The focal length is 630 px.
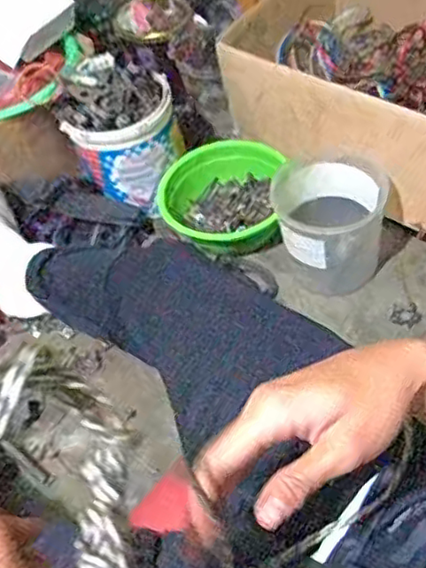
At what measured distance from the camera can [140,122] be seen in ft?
3.45

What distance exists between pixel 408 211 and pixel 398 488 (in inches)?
22.96

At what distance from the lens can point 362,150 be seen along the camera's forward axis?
951 millimetres

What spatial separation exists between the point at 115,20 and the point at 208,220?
0.46 m

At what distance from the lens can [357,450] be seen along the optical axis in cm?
31.8

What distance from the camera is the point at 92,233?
1144 millimetres

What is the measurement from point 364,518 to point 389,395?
152 mm

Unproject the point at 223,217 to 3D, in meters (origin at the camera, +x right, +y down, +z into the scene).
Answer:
(0.025, -0.108, 1.097)

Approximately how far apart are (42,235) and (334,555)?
854mm

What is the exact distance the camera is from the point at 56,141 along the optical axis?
1.09 m

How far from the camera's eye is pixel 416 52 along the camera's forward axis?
42.38 inches

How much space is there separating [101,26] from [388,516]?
3.611ft

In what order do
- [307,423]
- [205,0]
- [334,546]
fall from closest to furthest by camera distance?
[307,423], [334,546], [205,0]

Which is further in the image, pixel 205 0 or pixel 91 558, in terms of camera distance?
pixel 205 0

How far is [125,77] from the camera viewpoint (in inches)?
41.97

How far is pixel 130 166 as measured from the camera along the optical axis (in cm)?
109.0

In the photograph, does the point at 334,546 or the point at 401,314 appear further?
the point at 401,314

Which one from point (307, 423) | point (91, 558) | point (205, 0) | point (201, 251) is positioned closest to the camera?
point (91, 558)

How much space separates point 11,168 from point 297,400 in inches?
35.09

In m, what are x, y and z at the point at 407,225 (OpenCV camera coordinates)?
(0.301, -0.088, 0.948)

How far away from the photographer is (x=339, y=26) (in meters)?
1.25

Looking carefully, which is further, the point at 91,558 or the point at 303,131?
the point at 303,131

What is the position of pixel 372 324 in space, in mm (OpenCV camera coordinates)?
(244, 63, 935)
